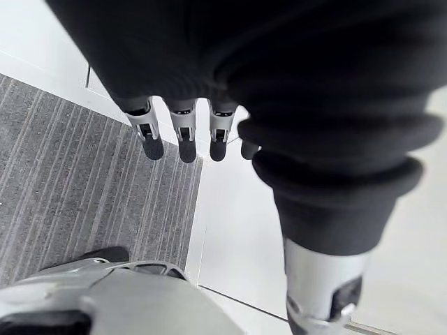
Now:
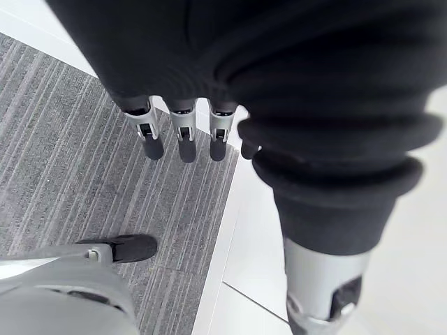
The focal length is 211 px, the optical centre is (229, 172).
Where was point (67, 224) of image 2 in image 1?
[26, 248]
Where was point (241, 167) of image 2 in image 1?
[207, 173]
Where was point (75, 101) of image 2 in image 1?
[25, 117]
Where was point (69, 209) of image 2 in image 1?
[27, 231]
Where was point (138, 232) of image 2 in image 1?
[107, 247]
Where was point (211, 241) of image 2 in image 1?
[184, 248]
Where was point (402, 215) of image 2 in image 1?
hidden
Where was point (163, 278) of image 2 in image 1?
hidden
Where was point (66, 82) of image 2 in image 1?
[14, 97]
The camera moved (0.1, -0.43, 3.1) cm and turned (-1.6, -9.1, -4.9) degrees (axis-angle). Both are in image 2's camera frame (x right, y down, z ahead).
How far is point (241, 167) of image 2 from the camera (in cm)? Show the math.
Same point in image 1: (207, 173)
Lens distortion: small
With the camera's turn undone = (207, 173) rotated by (1.6, 9.1, 4.9) degrees = (241, 167)
Disparity in x = 241 − 241 = 0 px, too small to triangulate
Depth ≈ 69.4 cm
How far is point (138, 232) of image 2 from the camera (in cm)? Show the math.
Same point in image 1: (107, 247)
Lens distortion: small
With the camera's turn undone = (107, 247) rotated by (1.6, 9.1, 4.9) degrees = (144, 227)
Disparity in x = 144 − 138 = 6 px, too small to triangulate
Depth ≈ 55.0 cm
